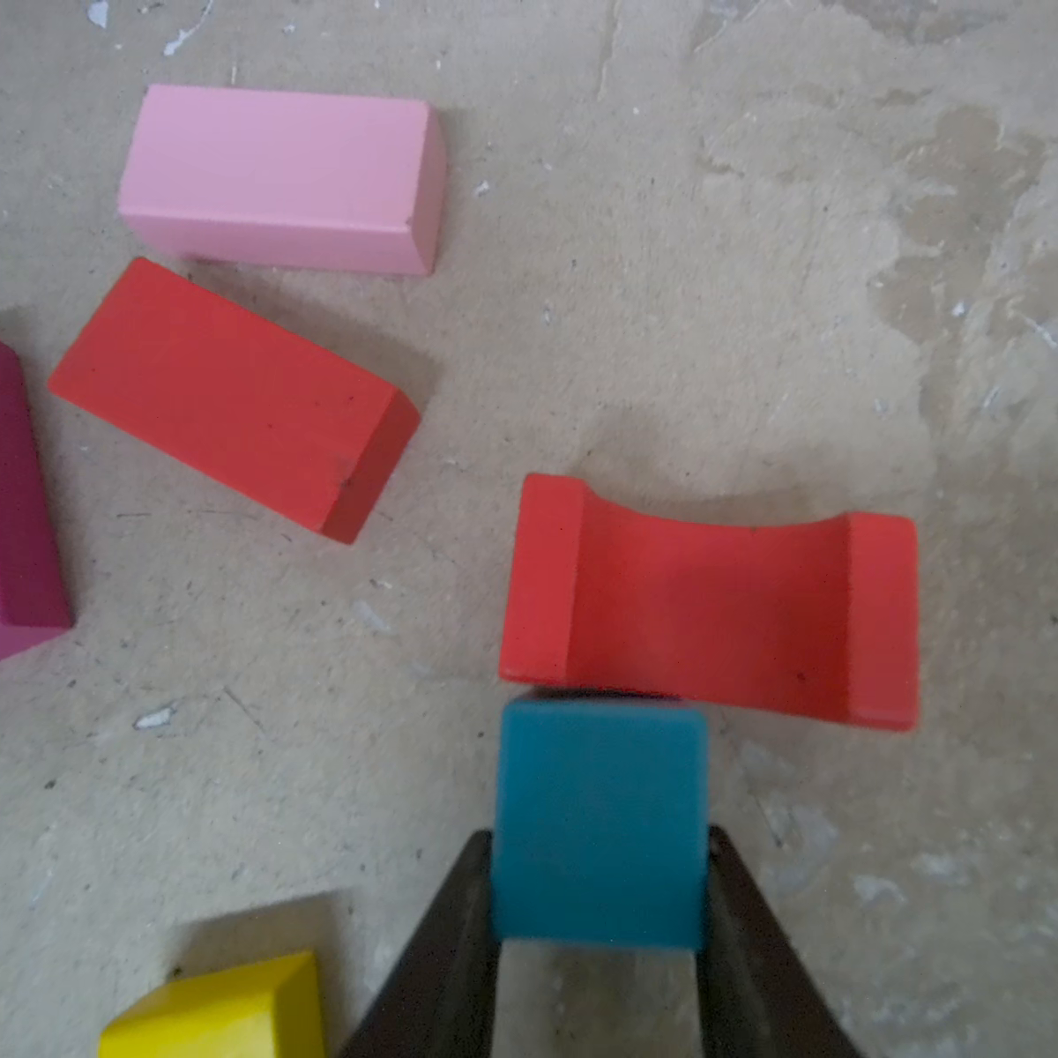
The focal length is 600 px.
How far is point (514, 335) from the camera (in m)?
0.128
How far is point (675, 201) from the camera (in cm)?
13.4
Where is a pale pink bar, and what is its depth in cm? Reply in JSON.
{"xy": [261, 178], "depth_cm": 11.9}
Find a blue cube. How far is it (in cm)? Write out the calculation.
Location: (602, 821)
Edges: (497, 817), (707, 828)
Apparent size = sqrt((707 - 497)^2 + (828 - 817)^2) = 210 px
Actual size: about 2.9 cm
Distance from the camera = focal length * actual size / apparent size = 600 * 2.9 / 210 = 8.3 cm
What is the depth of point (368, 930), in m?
0.107
